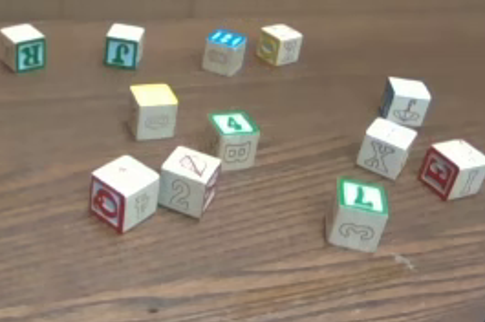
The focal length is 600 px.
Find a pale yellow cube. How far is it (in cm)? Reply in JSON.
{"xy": [152, 110], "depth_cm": 43.5}
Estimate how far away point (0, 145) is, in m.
0.42
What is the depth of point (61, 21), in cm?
63.1
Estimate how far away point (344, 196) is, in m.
0.36
